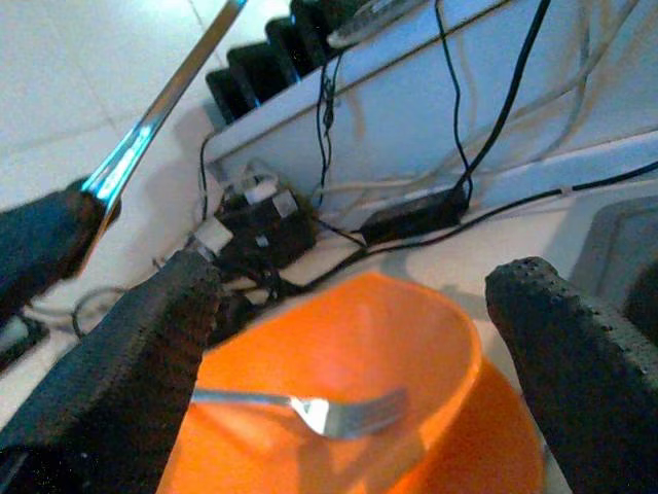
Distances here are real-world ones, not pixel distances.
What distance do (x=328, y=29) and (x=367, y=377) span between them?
506 mm

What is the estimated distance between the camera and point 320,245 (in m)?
0.65

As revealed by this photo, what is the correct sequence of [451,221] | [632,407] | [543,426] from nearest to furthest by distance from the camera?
[632,407] → [543,426] → [451,221]

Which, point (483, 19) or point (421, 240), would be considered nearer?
point (483, 19)

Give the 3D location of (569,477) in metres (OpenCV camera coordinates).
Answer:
(0.043, 0.042, 0.072)

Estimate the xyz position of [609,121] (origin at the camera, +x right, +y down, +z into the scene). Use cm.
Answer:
(26.2, -10.6, 37.7)

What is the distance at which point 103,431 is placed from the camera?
5.6cm

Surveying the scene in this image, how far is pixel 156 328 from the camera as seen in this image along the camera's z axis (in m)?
0.07

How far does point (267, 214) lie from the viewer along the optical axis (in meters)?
0.62

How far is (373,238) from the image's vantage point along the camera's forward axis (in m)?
0.54

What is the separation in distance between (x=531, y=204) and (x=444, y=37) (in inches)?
7.62

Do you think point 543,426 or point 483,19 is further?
point 483,19

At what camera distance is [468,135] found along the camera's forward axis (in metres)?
0.45

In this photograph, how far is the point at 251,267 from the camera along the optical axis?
2.002 feet

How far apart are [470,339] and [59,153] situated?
2.295ft

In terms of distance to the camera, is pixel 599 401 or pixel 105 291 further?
pixel 105 291

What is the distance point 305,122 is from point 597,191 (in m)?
0.39

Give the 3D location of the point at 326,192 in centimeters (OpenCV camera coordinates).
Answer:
(0.0, -7.0, 64.3)

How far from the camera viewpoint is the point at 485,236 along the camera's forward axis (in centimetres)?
41.8

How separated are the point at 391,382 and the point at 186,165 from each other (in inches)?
25.90

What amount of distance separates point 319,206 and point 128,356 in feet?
1.99

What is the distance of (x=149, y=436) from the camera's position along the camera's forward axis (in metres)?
0.07

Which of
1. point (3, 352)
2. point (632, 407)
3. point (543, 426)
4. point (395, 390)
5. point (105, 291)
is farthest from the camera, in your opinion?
point (105, 291)
